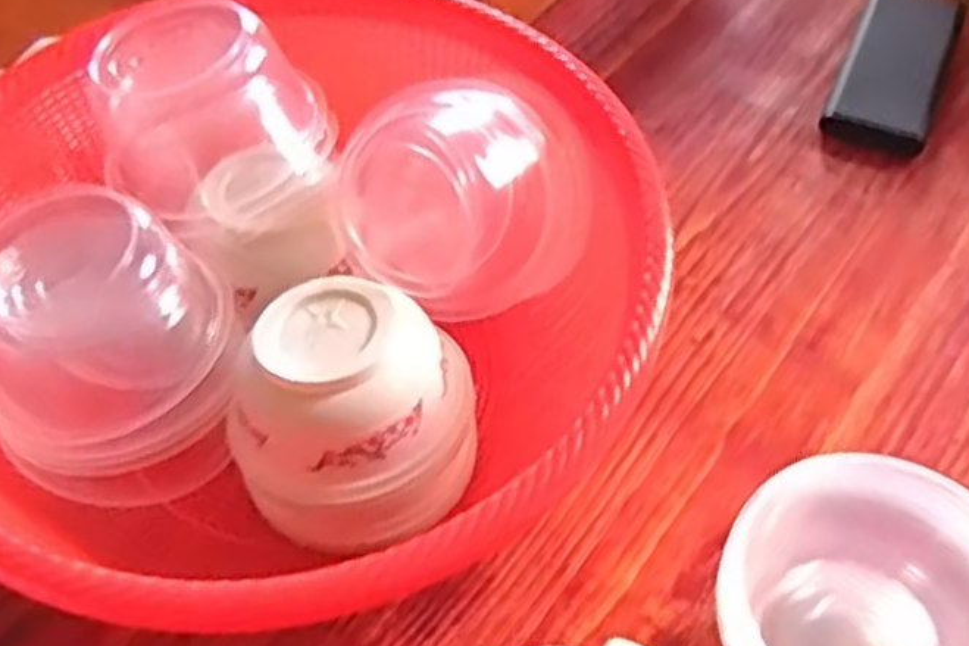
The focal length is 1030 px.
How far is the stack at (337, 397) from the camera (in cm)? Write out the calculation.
Endpoints: (351, 276), (351, 553)
True span ~ 12.7 cm
Span in pixels = 553 - 276 = 277 px
Distance from the camera = focal length * true span / span in pixels = 1030 * 12.7 / 277 = 47.2 cm
